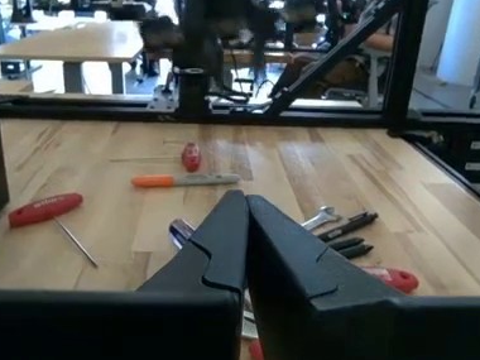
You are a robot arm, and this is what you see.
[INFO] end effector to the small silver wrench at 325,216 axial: 30.9 cm
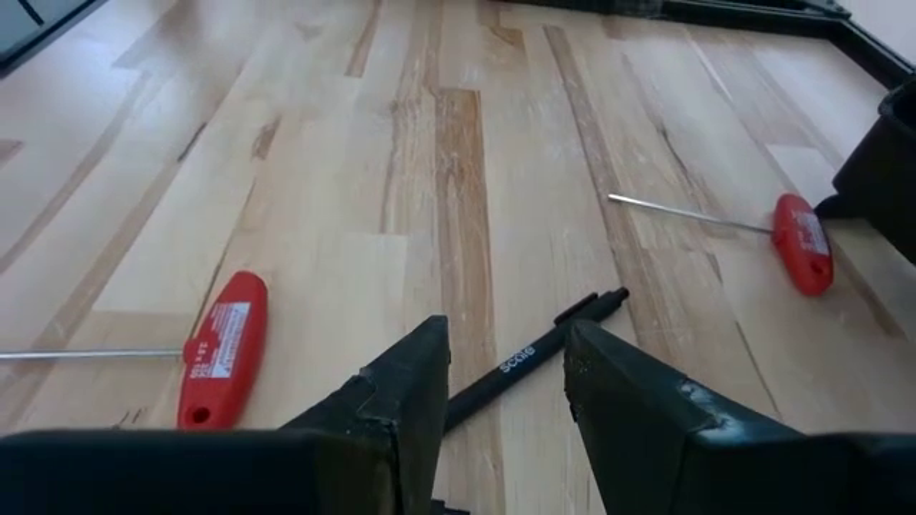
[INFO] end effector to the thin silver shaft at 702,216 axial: 18.3 cm
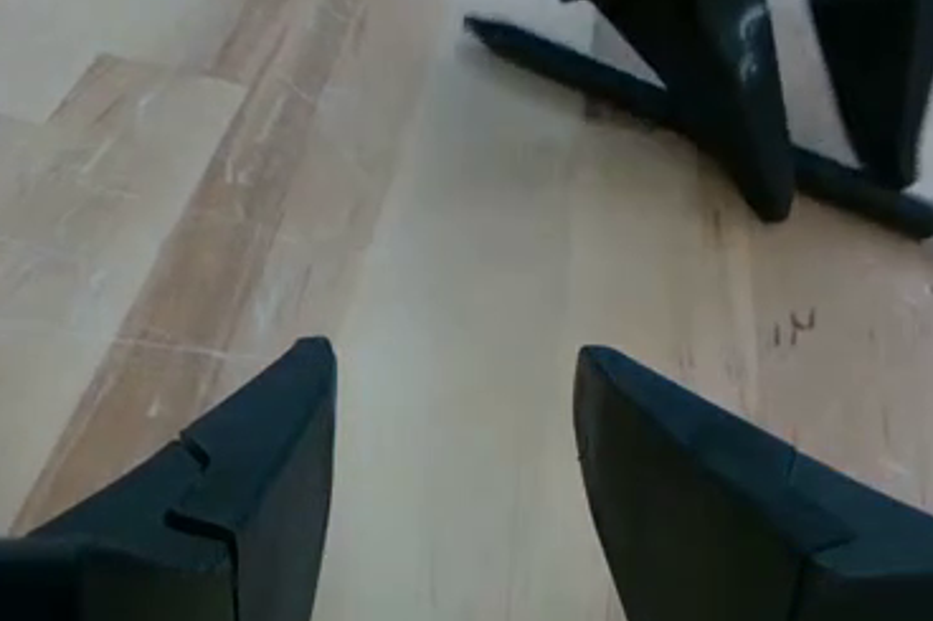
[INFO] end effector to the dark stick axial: 11.1 cm
